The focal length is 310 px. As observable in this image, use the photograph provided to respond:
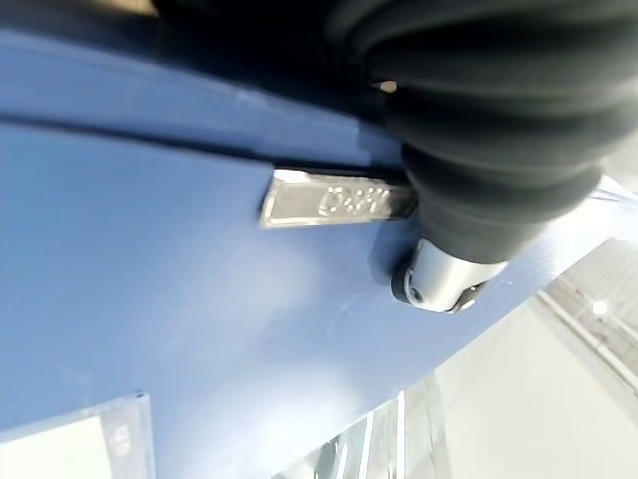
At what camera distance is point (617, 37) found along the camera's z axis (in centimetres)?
3.7

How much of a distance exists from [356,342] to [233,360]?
5.0 cm

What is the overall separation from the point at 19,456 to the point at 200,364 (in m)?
0.048

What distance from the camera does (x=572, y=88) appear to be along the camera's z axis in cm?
4.1

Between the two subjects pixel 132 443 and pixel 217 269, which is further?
pixel 132 443

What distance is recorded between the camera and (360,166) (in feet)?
0.231

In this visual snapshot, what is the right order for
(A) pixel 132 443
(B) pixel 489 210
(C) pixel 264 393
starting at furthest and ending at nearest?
(C) pixel 264 393 > (A) pixel 132 443 > (B) pixel 489 210

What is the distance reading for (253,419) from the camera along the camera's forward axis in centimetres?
12.6

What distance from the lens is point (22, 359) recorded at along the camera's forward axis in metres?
0.063

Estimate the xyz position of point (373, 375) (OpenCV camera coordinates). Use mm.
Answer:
(23, 60, 155)

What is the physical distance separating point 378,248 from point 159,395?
7.7 cm

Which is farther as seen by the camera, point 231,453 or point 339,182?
point 231,453

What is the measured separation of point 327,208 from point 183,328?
4.7 centimetres

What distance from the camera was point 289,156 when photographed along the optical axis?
0.062m

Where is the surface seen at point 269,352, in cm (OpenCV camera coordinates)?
(-1.9, 3.2, 10.2)

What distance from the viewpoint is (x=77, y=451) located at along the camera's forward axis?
0.087 metres

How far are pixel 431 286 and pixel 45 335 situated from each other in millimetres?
91

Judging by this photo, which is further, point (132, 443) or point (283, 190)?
point (132, 443)

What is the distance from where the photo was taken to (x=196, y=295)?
73 mm

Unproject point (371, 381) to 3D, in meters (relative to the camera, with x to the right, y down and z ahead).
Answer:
(0.023, 0.065, 0.159)

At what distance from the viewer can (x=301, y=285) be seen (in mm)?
86

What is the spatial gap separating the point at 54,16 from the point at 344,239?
0.213 feet

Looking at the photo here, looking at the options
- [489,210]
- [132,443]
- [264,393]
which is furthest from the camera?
[264,393]
